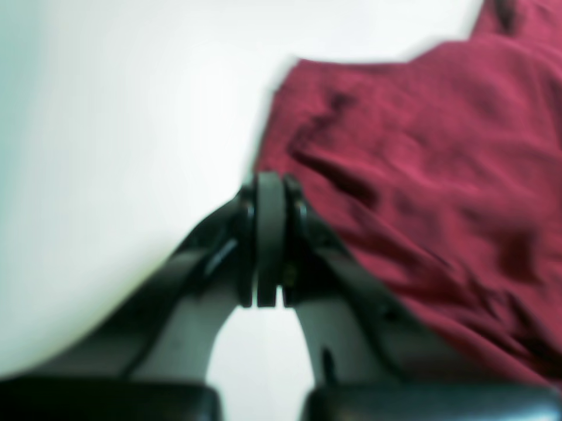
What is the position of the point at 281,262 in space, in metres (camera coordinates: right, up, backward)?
(0.000, -0.017, -0.101)

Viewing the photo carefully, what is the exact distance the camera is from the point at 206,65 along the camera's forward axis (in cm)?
17.2

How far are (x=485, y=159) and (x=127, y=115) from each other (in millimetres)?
218

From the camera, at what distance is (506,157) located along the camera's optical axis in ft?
0.719

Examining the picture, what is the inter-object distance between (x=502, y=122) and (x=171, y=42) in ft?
0.717

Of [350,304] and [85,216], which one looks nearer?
[350,304]

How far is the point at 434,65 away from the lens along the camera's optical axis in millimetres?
218

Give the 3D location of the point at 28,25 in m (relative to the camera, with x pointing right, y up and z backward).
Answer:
(-0.127, 0.094, -0.152)

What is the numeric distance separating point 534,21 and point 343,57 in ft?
0.584

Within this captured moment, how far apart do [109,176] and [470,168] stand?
0.695 feet

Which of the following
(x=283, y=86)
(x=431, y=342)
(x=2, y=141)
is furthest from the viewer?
(x=283, y=86)

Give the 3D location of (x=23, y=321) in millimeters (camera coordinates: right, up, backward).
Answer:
(-106, -45, -123)

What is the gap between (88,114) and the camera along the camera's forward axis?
0.488 feet

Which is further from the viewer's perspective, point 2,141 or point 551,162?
point 551,162

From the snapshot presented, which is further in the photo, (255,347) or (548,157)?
(548,157)

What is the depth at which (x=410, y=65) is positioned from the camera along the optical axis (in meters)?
0.213

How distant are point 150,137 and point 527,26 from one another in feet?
0.960

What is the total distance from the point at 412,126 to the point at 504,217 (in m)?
0.080

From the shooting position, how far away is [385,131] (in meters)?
0.200

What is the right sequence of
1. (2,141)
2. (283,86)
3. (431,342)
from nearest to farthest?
(431,342) < (2,141) < (283,86)

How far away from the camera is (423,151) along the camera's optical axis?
0.674ft

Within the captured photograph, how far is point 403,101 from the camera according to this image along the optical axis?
0.684 feet

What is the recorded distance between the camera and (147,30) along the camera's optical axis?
168mm
